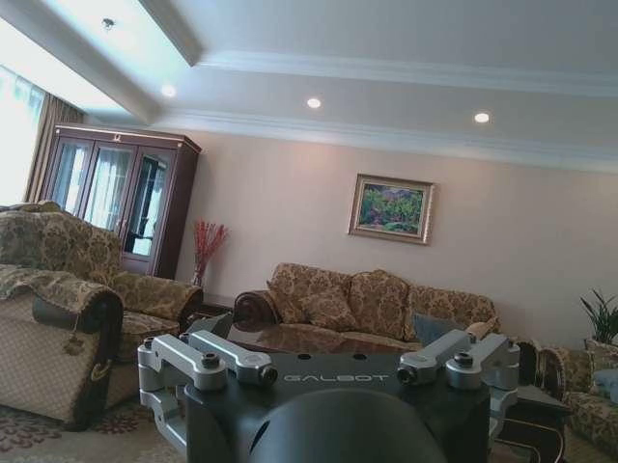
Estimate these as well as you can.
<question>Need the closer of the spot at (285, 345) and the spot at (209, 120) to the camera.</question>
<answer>the spot at (285, 345)</answer>
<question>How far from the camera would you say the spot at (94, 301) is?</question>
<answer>roughly 1.67 m</answer>
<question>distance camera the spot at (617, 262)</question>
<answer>roughly 3.48 m</answer>
